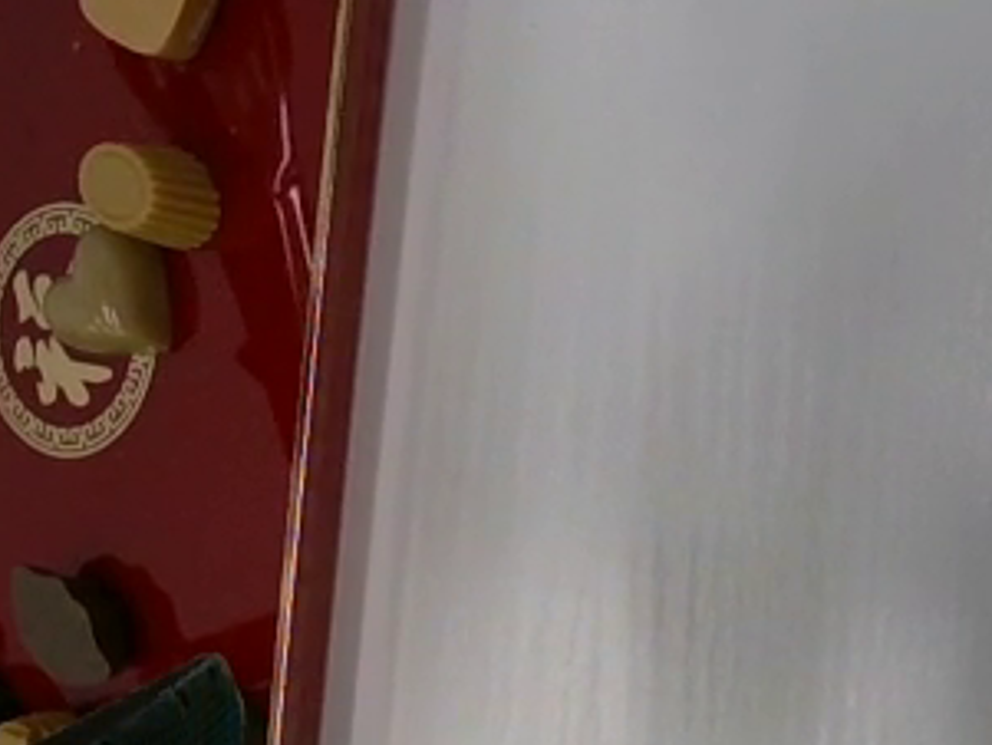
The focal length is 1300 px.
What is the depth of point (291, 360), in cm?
25.5
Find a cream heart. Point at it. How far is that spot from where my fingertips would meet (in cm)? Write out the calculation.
Where the fingertips would meet: at (623, 695), depth ≈ 14.9 cm
Cream heart: at (103, 308), depth ≈ 26.0 cm
Ahead = object depth - fingertip depth = 26.0 - 14.9 = 11.1 cm
Right of the fingertips ≈ -10.7 cm
Down from the fingertips ≈ -6.5 cm
Straight-line distance = √(ahead² + right² + down²) = √(11.1² + (-10.7)² + (-6.5)²) = 16.7 cm
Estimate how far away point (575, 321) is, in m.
0.23
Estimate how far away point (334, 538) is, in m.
0.25
